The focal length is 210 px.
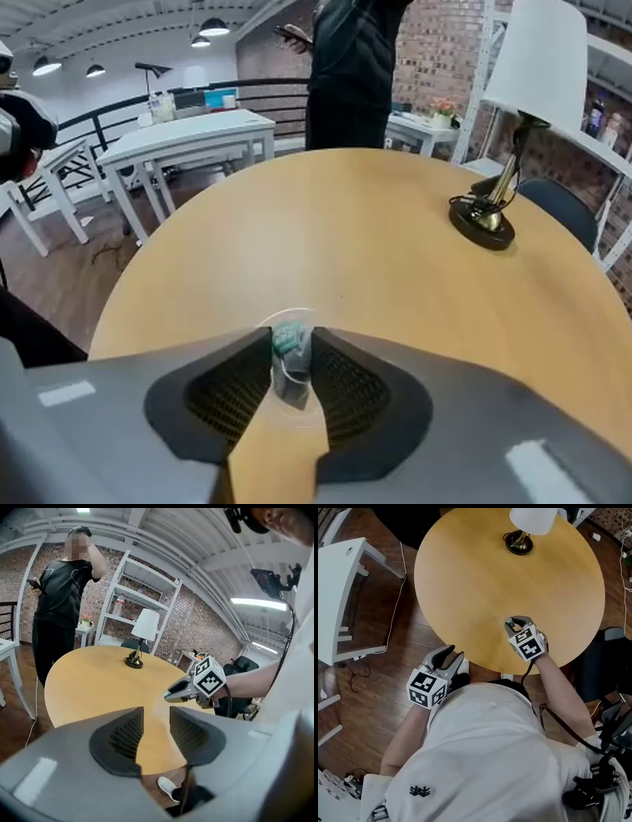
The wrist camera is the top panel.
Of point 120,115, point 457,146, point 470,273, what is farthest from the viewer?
point 120,115

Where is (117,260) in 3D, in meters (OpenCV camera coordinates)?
(-1.398, 0.096, 1.083)

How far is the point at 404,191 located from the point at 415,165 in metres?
0.20

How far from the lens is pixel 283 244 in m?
0.30

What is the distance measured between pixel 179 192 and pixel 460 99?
2.77 m

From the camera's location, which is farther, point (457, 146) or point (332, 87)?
point (457, 146)

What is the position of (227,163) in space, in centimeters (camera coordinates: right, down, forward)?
(-112.6, -113.9, 233.3)

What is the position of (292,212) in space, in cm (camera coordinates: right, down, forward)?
(-4.0, -7.1, 35.4)

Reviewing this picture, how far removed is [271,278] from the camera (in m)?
0.25

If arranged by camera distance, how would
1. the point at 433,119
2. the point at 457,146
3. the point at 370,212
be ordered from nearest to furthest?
the point at 370,212 < the point at 457,146 < the point at 433,119

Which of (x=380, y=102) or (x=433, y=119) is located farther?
(x=433, y=119)

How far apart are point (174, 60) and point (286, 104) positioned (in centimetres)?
335.0

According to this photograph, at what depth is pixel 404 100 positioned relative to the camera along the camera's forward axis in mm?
1718

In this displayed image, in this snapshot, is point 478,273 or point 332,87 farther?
point 332,87

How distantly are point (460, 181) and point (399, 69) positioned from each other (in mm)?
2020

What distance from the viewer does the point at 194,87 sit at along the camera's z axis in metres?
1.13

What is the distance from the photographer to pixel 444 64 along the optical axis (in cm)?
123.9

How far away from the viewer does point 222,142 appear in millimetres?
800

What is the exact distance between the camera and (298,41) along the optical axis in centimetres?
56.6

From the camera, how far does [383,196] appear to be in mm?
410

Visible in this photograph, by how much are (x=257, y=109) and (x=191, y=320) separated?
3481 mm

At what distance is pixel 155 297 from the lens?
213 mm

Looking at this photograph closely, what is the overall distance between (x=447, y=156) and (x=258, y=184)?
1777mm
